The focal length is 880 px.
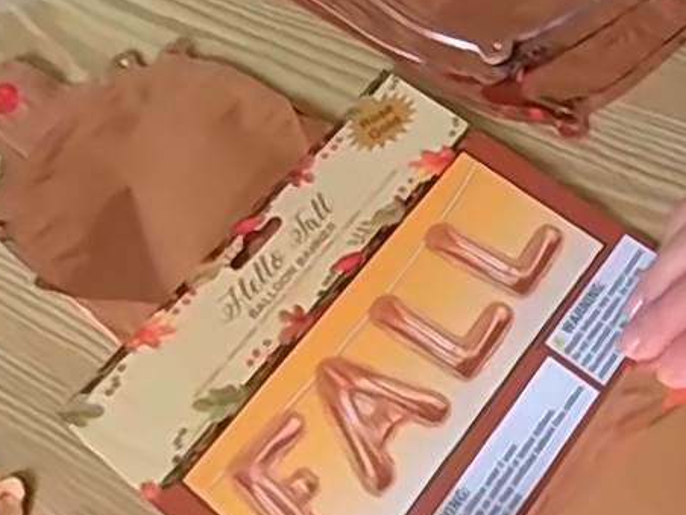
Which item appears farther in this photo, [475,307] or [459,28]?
[459,28]

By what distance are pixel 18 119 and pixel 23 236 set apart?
0.214 ft

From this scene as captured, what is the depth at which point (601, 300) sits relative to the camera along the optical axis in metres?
0.34

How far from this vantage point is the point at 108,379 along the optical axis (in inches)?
14.64

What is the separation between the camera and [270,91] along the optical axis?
41.3 cm

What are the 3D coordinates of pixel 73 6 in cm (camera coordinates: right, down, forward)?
(-13.4, -12.7, 46.1)

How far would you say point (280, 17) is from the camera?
43.1 cm

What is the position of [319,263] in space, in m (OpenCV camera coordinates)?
(-0.009, 0.002, 0.372)

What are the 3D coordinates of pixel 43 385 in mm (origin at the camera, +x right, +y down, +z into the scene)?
(-116, 49, 386)

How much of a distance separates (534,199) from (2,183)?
234 mm

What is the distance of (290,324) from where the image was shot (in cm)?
36.5

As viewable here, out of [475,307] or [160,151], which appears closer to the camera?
[475,307]

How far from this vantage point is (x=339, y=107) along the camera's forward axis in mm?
400

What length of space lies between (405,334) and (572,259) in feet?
0.24

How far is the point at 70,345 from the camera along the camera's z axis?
38.9 centimetres

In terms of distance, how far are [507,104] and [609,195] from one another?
0.207 ft

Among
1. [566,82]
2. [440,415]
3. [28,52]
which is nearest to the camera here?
[440,415]

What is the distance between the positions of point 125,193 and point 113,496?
0.411 ft

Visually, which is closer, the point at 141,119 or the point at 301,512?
the point at 301,512

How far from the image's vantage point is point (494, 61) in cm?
39.2

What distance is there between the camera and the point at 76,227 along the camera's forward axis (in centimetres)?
40.0

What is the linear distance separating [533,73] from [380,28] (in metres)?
0.08

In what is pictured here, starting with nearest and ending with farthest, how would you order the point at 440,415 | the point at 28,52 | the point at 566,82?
the point at 440,415 < the point at 566,82 < the point at 28,52
